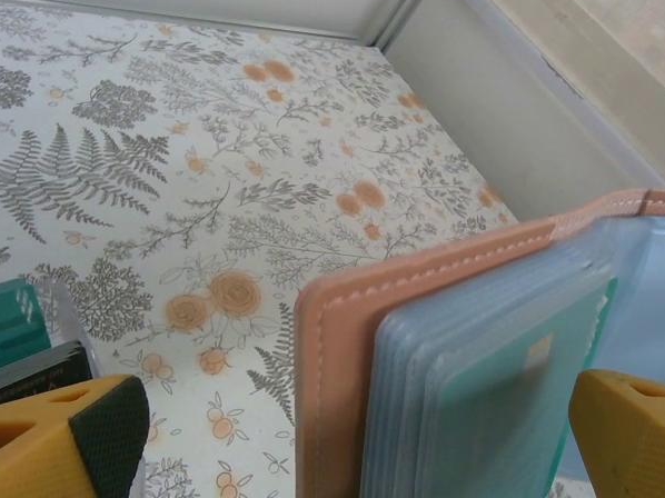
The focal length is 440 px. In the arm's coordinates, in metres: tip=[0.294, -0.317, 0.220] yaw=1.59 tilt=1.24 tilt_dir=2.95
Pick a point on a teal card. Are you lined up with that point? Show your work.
Teal card: at (497, 410)
Spot straight below the gripper: (356, 394)
Offset right in the picture ≈ 0.020 m
Offset up in the picture ≈ -0.006 m
Picture right, in the arm's axes = (cos(yaw), sin(yaw)) = (cos(1.59), sin(1.59)) = (-0.019, 1.000)
Picture up, in the arm's axes = (-sin(yaw), cos(yaw)) = (-1.000, -0.019)
Move = offset right × picture right + offset up × picture up = 0.020 × (-0.019, 1.000) + (-0.006) × (-1.000, -0.019) = (0.006, 0.020) m
New position = tip + move = (0.294, -0.317) + (0.006, 0.020) = (0.300, -0.297) m
Length of the move = √(0.006² + 0.020²) = 0.021 m
Lined up (within 0.02 m)? 0.021 ≥ 0.02, so no
